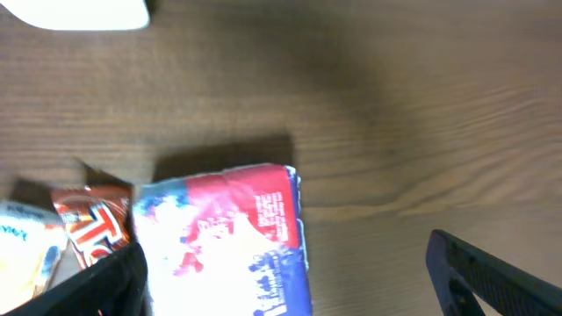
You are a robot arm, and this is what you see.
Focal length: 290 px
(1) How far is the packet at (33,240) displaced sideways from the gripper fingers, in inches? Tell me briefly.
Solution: Maybe 6.8 inches to the left.
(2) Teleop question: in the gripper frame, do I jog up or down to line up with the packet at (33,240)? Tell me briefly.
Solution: Go down.
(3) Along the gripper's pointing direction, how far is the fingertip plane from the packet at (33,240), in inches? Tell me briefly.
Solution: 3.3 inches in the pointing direction.
